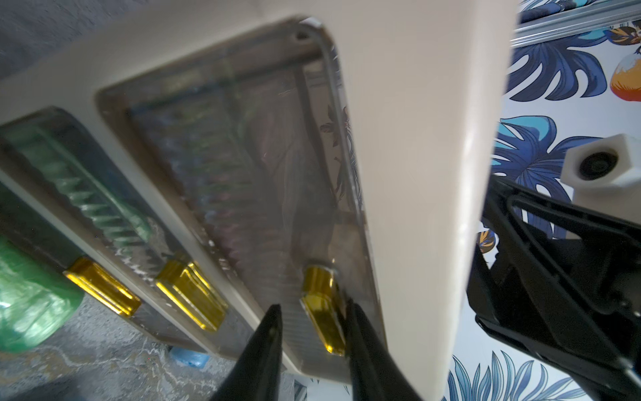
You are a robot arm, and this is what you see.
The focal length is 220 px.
How much distance separates the camera from the point at x=520, y=69? A rough figure will do. Answer: ~0.49 m
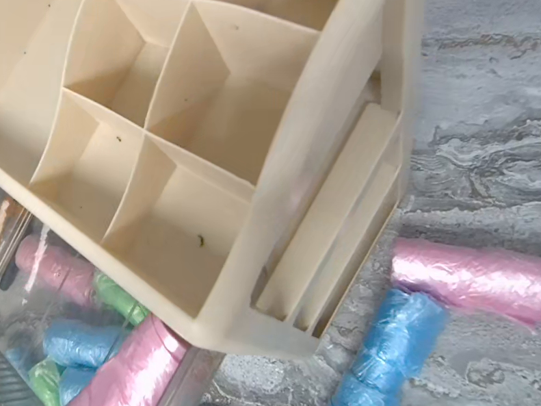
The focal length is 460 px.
How much distance separates the camera from the point at x=444, y=127? A rough figure will do. Answer: ~0.44 m
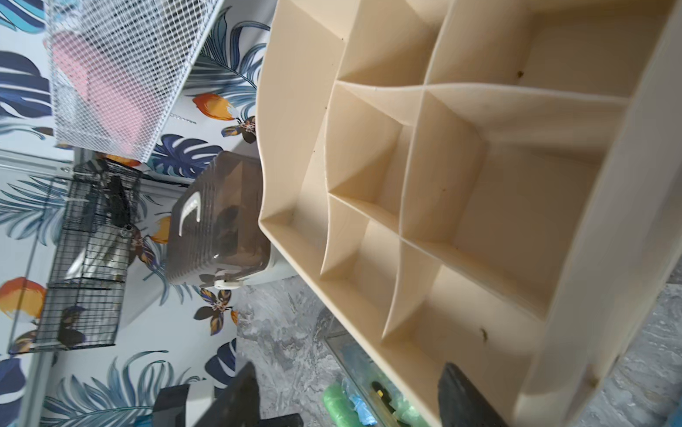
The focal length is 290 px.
How much distance separates the camera from the organizer located at x=488, y=186? A rough figure will do. Answer: ~0.12 m
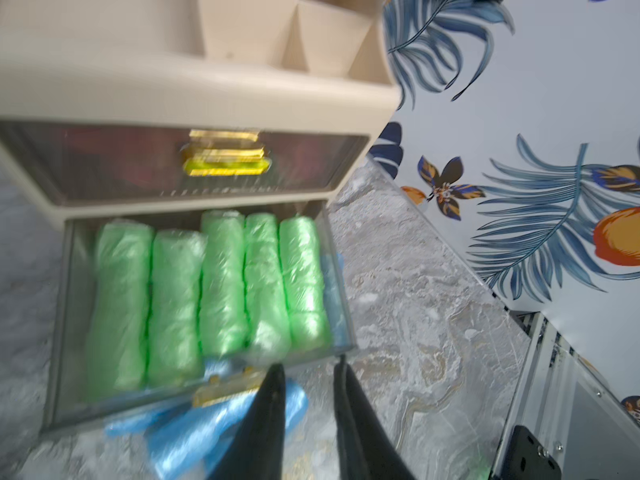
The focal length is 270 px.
How much distance separates the camera from the gold handle located at x=225, y=160? A rough figure will do. Answer: ~0.15 m
